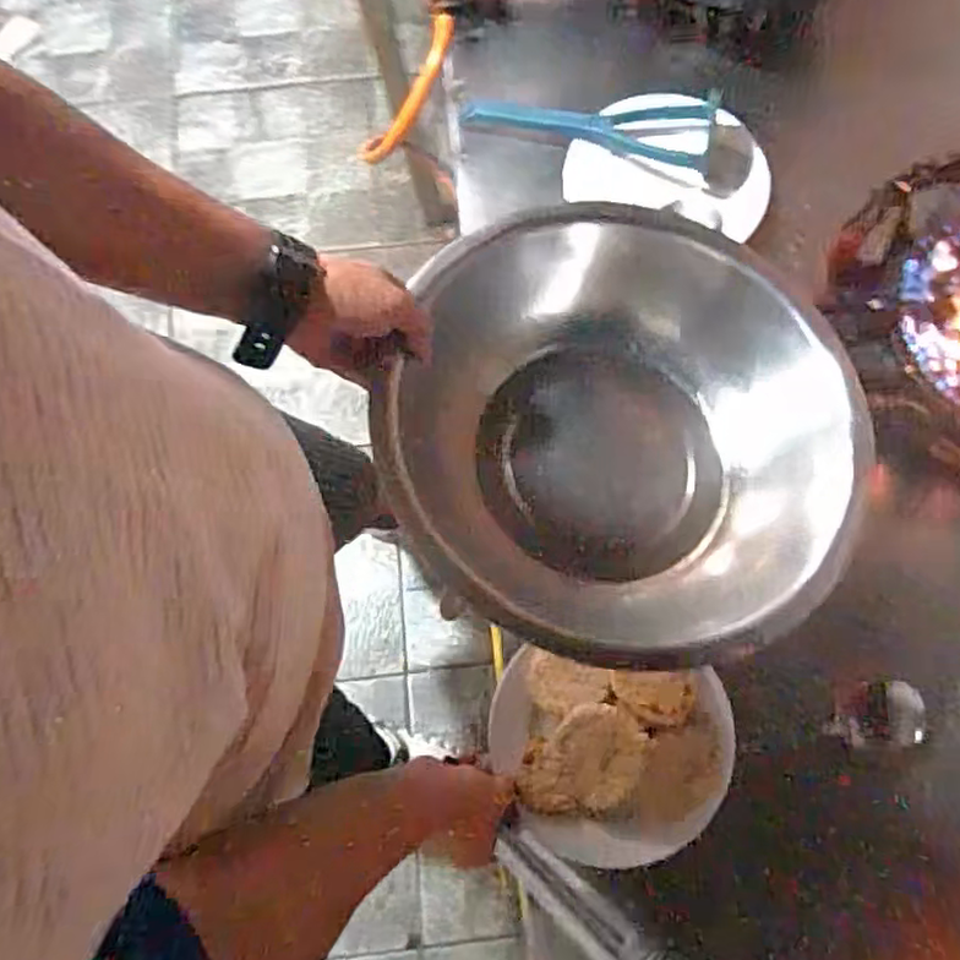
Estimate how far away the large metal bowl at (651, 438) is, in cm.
53.4
